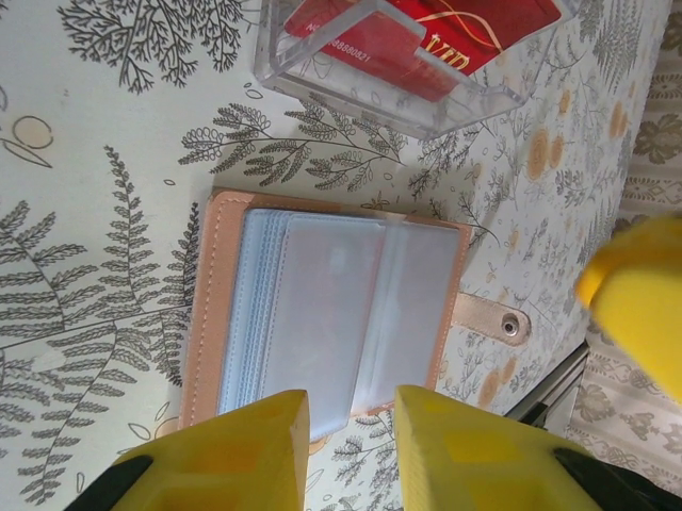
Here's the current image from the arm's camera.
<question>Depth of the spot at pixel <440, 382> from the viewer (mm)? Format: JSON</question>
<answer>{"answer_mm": 289}</answer>
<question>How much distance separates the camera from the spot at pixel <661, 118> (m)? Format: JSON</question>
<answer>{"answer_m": 0.578}</answer>
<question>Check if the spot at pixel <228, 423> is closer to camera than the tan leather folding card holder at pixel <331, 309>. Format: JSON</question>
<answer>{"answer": true}</answer>
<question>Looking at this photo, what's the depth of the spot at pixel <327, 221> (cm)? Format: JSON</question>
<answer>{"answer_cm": 15.0}</answer>
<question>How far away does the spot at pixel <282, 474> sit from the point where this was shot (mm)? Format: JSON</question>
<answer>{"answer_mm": 64}</answer>
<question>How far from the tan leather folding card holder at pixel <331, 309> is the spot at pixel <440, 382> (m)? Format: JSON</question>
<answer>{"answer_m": 0.161}</answer>
